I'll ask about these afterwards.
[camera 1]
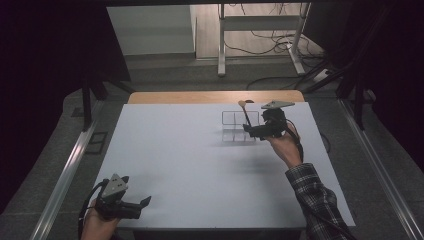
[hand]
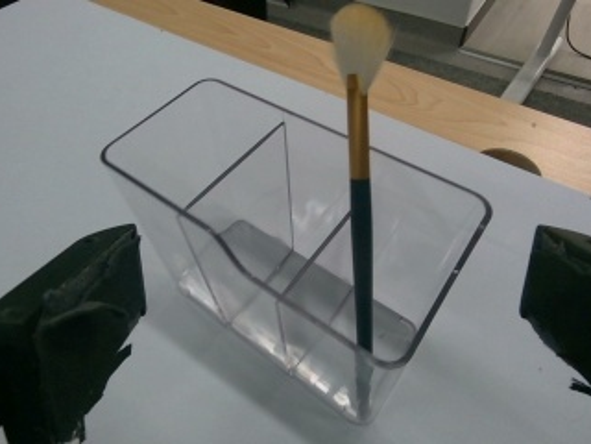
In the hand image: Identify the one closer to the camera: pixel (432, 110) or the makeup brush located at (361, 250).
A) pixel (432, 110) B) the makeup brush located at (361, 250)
B
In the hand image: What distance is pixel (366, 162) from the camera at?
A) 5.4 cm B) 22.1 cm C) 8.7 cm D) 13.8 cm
D
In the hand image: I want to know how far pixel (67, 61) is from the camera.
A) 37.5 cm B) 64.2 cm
A
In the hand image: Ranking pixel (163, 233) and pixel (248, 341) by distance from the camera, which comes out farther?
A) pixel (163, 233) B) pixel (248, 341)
B
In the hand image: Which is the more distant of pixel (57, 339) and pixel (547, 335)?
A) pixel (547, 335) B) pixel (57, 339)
A
